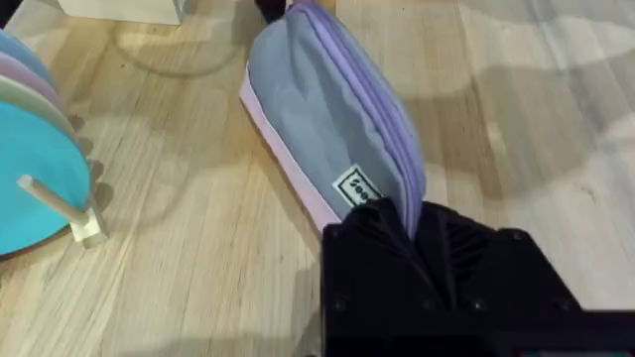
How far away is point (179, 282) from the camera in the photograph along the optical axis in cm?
23.8

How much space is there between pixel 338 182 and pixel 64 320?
7.44 inches

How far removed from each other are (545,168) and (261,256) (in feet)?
0.80

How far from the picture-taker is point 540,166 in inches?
11.92

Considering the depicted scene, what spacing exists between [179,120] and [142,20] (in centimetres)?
13.1

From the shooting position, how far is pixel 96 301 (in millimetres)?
229

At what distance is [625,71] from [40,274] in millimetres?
540

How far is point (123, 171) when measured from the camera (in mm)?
276

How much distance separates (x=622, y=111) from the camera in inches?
13.35

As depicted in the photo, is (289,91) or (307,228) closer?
(289,91)

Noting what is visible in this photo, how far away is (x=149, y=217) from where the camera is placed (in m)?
0.26

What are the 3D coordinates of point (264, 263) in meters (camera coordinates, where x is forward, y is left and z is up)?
(0.248, 0.035, -0.056)

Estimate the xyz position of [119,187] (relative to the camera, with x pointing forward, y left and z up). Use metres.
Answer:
(0.269, 0.145, -0.004)

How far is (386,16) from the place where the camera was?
386 millimetres

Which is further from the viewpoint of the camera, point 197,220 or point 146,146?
point 146,146

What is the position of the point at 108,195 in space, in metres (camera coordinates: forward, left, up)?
(0.265, 0.151, -0.010)

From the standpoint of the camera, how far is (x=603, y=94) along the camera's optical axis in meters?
0.35

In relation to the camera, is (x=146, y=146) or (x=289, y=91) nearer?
(x=289, y=91)

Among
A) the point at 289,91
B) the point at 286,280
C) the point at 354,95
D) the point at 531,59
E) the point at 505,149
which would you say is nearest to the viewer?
the point at 354,95

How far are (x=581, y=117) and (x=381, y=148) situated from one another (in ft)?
0.85

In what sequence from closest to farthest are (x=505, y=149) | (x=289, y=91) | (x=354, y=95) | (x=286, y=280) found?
(x=354, y=95) → (x=289, y=91) → (x=286, y=280) → (x=505, y=149)

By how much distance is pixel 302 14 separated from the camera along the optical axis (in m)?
0.21

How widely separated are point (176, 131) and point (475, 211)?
0.25 m
